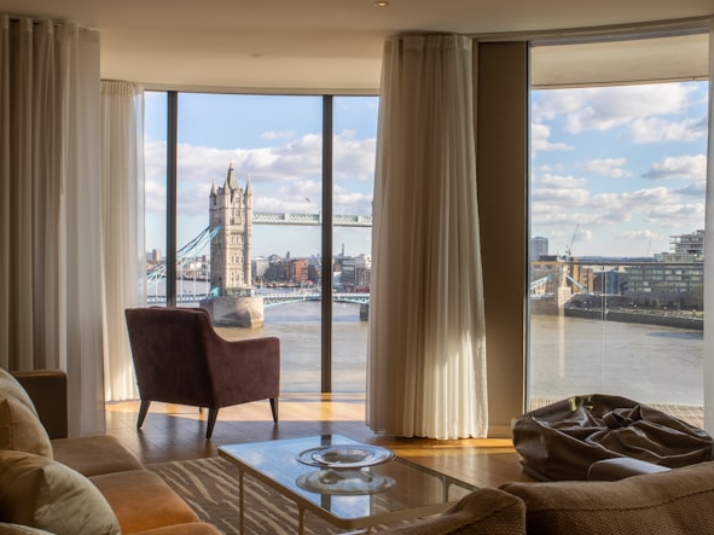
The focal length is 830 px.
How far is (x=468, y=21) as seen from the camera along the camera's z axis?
497cm

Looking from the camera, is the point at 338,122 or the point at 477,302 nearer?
the point at 477,302

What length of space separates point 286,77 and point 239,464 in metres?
4.01

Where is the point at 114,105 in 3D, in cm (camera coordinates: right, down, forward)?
(-196, -131, 685)

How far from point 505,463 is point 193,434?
6.97ft

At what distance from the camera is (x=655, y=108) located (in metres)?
5.30

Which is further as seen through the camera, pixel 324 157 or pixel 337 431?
pixel 324 157

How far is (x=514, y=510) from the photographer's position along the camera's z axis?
100 centimetres

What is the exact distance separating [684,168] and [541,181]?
2.97ft

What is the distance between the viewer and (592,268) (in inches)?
212

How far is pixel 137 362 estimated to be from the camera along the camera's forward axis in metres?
5.85

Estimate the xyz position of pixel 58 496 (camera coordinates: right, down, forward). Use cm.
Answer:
(-58, 45, 165)

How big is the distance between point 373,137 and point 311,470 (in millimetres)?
4408

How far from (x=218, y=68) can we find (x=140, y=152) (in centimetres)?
113

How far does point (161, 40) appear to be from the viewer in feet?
18.0

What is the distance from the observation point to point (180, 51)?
5.77m

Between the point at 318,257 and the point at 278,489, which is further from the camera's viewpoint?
the point at 318,257

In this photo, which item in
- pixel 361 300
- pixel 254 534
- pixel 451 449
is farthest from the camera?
pixel 361 300

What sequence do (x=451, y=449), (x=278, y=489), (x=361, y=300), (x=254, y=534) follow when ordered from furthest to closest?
1. (x=361, y=300)
2. (x=451, y=449)
3. (x=254, y=534)
4. (x=278, y=489)

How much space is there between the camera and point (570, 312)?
5407mm

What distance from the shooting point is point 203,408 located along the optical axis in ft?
19.9

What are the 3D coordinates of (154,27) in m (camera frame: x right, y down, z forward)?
(-1.23, -1.47, 5.17)

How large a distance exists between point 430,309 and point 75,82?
2609 mm
